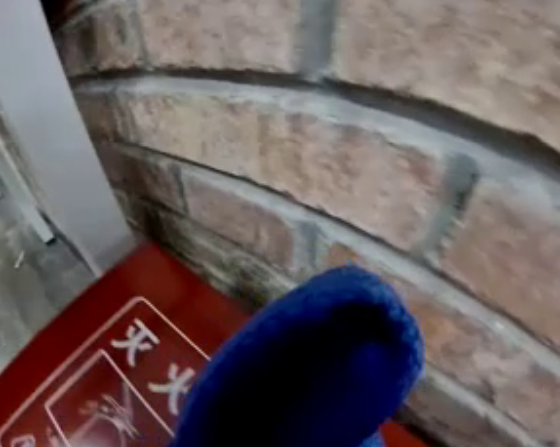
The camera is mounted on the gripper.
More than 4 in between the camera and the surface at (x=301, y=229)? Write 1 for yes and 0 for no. 1
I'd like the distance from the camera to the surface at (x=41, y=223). 44.5 in
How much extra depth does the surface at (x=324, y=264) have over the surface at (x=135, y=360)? 1.5 in
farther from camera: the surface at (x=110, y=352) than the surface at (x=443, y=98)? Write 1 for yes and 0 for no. 1
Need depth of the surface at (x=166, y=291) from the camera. 6.4 in
